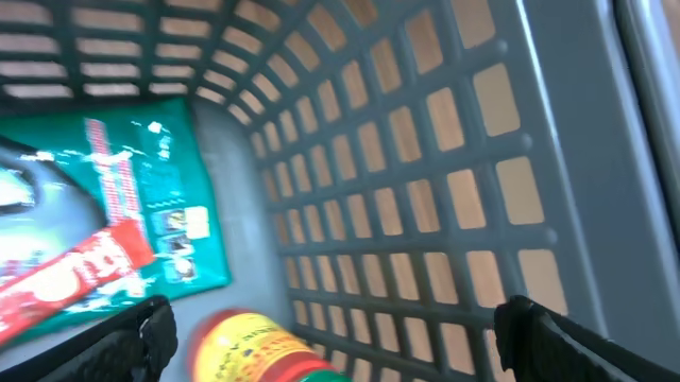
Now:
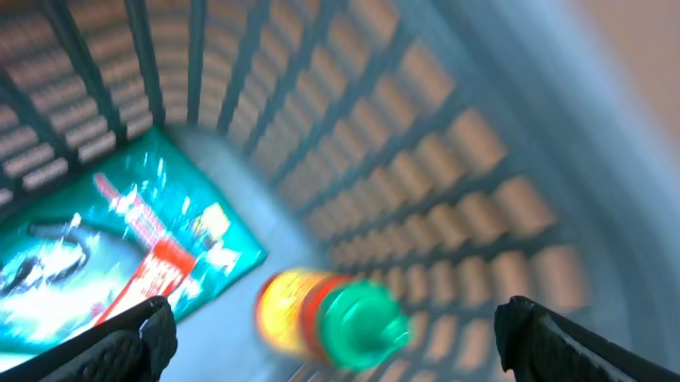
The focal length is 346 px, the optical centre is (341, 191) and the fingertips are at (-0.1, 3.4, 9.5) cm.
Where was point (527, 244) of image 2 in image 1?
out of view
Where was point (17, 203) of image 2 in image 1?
out of view
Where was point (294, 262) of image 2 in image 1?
[254, 301]
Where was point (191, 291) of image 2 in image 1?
[131, 290]
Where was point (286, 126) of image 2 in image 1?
[321, 162]
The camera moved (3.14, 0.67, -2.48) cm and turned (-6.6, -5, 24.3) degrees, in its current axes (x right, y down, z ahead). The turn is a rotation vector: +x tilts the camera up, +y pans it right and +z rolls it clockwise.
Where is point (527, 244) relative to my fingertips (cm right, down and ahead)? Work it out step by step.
In image 1: out of view, so can't triangulate
Depth ≈ 15.3 cm
Right of the camera = (x - centre x) × depth / focal length = (527 - 341) × 15.3 / 346 = 8.2 cm
Down from the camera = (y - centre y) × depth / focal length = (244 - 191) × 15.3 / 346 = 2.3 cm
Offset = (right, down, depth) - fingertips = (8.2, 2.3, 15.3) - (-0.1, 3.4, 9.5) = (8.3, -1.1, 5.8) cm
Between the fingers? no
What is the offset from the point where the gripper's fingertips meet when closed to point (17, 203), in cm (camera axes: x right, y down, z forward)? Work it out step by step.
In image 1: out of view, so can't triangulate
Depth ≈ 23.0 cm
Right of the camera ≈ -21.8 cm
Down from the camera ≈ 0.8 cm
Offset = (right, down, depth) - fingertips = (-21.8, 0.8, 23.0) - (-0.1, 3.4, 9.5) = (-21.7, -2.6, 13.5) cm
Between the fingers? no
